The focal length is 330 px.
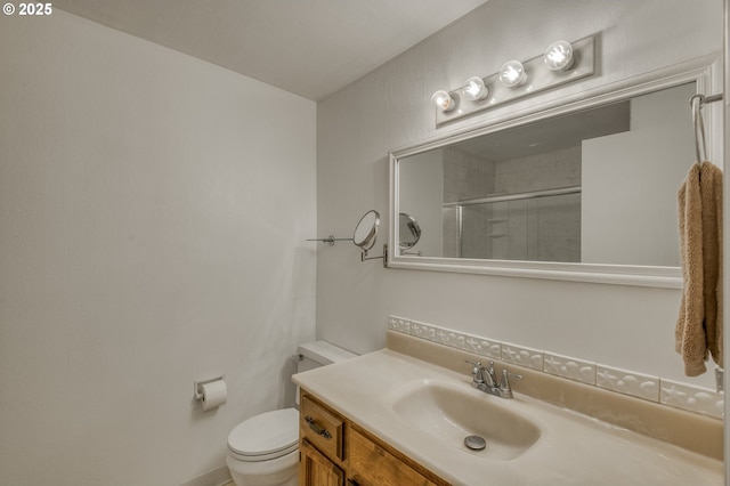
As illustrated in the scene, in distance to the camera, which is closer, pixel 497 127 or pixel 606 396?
pixel 606 396

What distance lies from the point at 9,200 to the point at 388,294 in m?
1.66

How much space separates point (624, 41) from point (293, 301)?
1.96 m

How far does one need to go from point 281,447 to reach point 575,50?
75.8 inches

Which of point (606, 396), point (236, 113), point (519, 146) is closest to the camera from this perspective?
point (606, 396)

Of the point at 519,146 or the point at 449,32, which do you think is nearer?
the point at 519,146

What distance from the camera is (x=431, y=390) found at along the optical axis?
4.18ft

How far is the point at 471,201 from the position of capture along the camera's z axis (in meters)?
1.38

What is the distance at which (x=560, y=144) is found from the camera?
113cm

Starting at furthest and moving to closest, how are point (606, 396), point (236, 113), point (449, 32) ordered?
point (236, 113)
point (449, 32)
point (606, 396)

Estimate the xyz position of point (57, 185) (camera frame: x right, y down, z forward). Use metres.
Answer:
(-1.32, -0.25, 1.42)

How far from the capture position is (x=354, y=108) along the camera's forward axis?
6.43 ft

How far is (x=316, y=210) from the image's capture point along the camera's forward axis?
7.41 ft

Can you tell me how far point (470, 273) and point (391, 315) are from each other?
20.0 inches

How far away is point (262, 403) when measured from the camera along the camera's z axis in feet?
6.61

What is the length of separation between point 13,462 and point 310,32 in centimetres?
222

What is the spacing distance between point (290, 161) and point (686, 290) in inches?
76.8

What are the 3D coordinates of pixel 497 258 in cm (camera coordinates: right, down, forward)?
(51, 6, 127)

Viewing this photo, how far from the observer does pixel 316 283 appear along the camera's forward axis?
7.37 feet

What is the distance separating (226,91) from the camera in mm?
1865

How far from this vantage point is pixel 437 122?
1478 millimetres

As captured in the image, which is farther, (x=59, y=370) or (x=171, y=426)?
(x=171, y=426)

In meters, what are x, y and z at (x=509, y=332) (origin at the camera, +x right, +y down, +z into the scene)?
(0.54, 0.34, 1.23)
